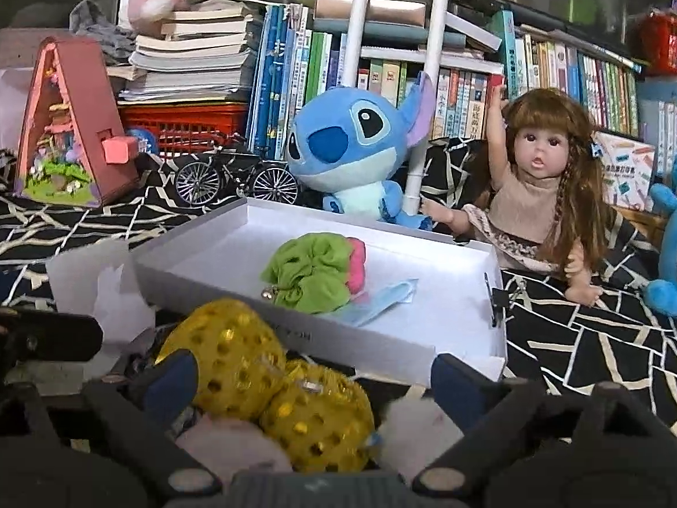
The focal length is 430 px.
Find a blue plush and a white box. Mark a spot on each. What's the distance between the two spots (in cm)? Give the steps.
Blue plush: at (350, 140), depth ≈ 45.6 cm
White box: at (218, 255), depth ≈ 43.0 cm
Offset across the image ≈ 18.4 cm
Depth offset = 45.6 − 43.0 = 2.6 cm
Total distance = √(offset across the image² + depth offset²) = √(18.4² + 2.6²) = 18.6 cm
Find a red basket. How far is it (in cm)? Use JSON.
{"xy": [179, 130], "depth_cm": 61.8}
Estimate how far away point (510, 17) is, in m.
0.501
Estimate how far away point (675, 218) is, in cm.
39.7
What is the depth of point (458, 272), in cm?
44.1
